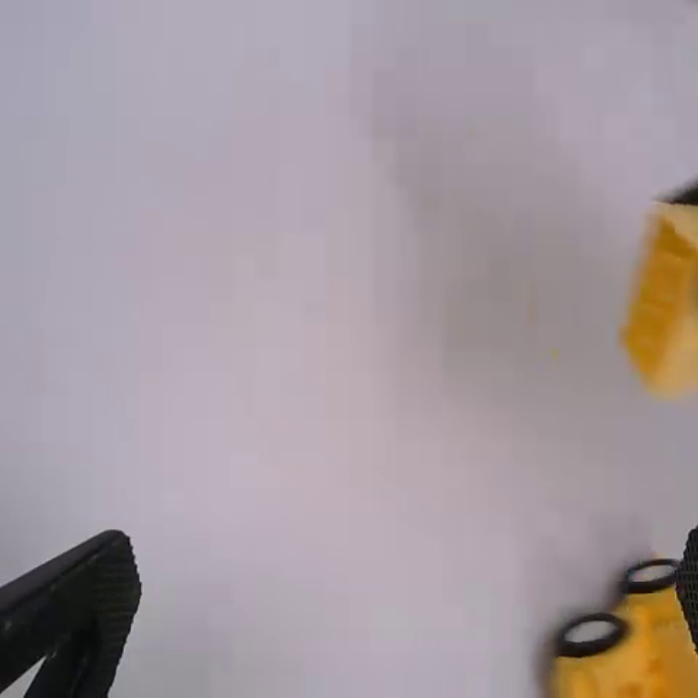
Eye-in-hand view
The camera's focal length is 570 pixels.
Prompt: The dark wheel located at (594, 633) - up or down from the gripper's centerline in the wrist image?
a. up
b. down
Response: b.

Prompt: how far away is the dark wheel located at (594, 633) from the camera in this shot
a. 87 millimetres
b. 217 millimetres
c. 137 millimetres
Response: b.

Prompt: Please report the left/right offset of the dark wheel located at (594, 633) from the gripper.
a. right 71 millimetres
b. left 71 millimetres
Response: a.

